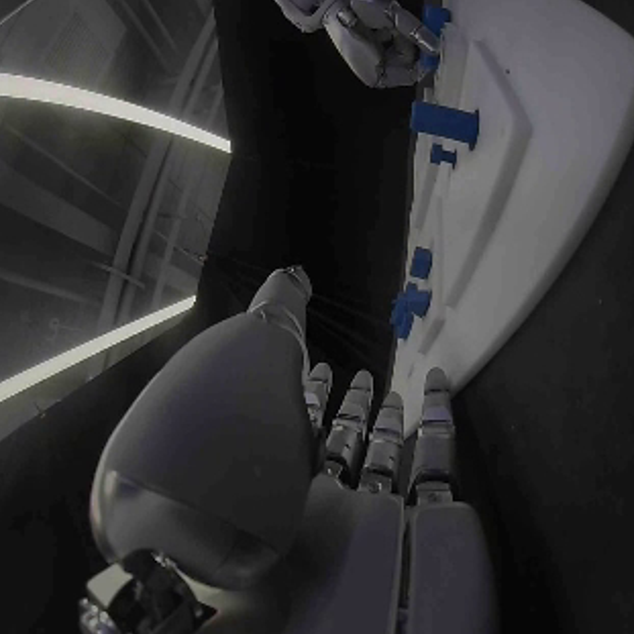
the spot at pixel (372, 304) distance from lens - 1.25 meters.
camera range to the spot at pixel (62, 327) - 1.65 meters.
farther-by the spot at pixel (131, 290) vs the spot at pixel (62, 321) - 0.49 meters.
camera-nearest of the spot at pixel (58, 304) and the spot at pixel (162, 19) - The spot at pixel (58, 304).
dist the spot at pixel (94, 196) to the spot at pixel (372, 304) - 2.28 meters.
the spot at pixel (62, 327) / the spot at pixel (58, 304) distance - 0.17 meters.
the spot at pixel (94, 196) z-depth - 1.72 meters.
